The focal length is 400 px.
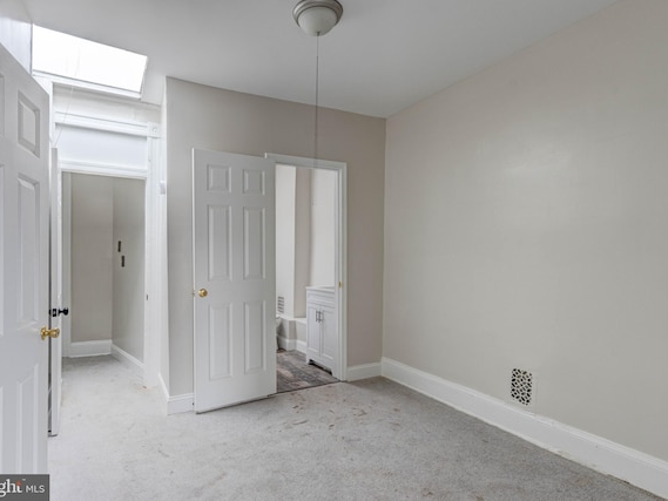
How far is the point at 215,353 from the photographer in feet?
10.7

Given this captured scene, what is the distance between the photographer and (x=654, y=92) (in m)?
2.11

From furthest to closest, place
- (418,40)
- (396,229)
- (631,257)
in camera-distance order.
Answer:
1. (396,229)
2. (418,40)
3. (631,257)

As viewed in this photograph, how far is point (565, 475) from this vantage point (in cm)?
225

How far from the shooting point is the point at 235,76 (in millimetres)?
3207

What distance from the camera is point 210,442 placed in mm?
2696

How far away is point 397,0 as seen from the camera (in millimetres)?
2236

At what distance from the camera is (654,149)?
2.11 metres

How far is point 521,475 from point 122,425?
108 inches

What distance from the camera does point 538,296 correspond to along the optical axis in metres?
2.69

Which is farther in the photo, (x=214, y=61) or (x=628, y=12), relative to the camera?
(x=214, y=61)

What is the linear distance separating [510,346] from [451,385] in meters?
0.70

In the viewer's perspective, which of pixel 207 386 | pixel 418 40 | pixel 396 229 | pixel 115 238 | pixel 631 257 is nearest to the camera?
pixel 631 257

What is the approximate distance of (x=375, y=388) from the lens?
374cm

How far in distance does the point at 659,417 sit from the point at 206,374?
2978mm

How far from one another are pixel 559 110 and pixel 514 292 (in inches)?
49.8

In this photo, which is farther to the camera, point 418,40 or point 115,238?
point 115,238

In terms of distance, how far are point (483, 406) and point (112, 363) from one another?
13.3ft

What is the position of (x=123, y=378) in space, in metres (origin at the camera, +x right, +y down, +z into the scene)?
(-2.13, 1.30, 4.09)

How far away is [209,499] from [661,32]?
3433 millimetres

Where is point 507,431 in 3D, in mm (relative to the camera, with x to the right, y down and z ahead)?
(1247, 1296, 2815)

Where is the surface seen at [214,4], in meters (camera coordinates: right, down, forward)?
(-0.68, -1.41, 2.29)
